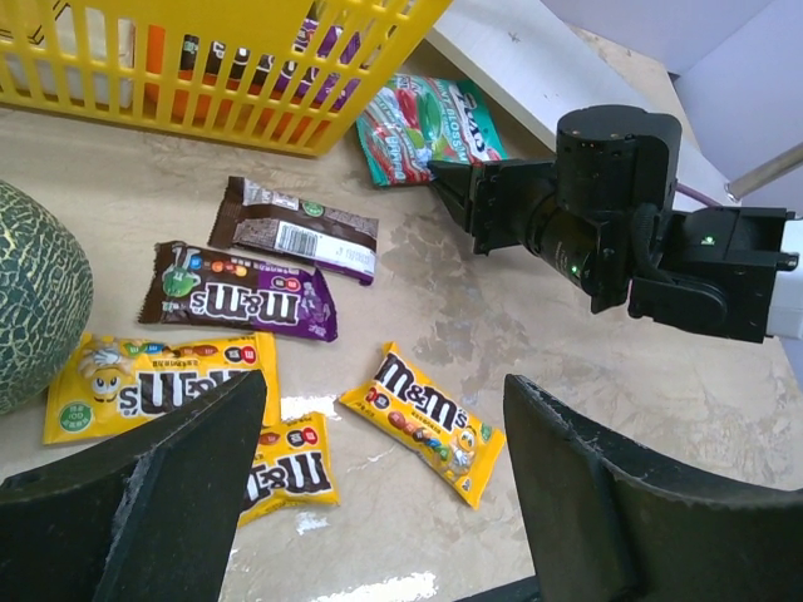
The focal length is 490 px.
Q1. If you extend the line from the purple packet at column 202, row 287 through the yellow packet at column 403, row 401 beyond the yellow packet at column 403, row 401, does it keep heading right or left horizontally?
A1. right

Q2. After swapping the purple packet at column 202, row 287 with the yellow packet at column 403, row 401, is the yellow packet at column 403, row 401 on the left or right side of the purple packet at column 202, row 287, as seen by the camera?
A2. left

